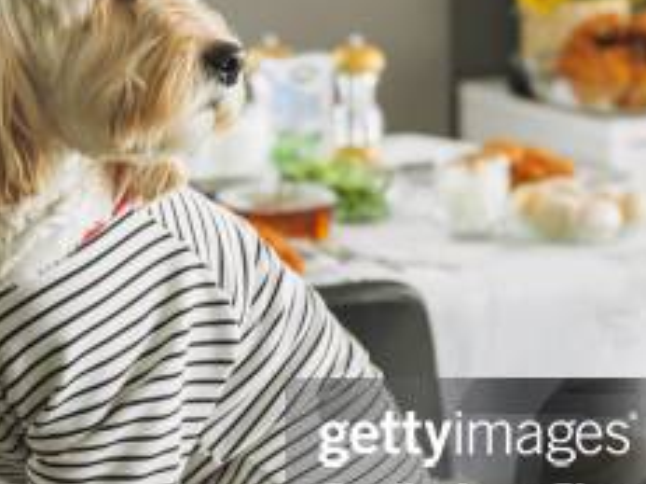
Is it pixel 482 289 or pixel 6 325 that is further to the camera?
pixel 482 289

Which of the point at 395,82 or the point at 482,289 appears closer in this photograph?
the point at 482,289

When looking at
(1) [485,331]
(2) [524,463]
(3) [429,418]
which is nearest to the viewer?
(2) [524,463]

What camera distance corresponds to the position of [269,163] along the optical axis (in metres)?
3.03

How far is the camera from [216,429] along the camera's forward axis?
55.2 inches

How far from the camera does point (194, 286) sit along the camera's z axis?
4.42 feet

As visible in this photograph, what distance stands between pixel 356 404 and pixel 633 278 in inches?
46.8

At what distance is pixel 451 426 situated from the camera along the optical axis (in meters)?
1.81

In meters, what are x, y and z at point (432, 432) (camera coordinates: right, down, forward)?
(0.09, 0.16, 1.76)

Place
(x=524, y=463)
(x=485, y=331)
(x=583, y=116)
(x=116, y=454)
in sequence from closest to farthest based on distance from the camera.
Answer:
(x=116, y=454)
(x=524, y=463)
(x=485, y=331)
(x=583, y=116)

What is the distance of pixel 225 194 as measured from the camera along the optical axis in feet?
8.95

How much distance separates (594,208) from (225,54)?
4.49 ft

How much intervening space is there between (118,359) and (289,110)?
1.92 m

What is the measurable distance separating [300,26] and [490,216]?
4.79 ft

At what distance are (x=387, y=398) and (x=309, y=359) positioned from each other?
0.10 meters

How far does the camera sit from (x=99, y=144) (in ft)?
4.39

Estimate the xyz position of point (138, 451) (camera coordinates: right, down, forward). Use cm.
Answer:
(-12, 14, 131)

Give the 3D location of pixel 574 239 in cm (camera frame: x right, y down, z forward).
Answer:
(33, 0, 268)

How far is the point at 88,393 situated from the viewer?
1.30m

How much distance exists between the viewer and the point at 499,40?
443 centimetres

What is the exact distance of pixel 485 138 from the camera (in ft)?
13.8

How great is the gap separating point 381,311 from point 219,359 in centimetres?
67

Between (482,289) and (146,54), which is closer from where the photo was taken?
(146,54)
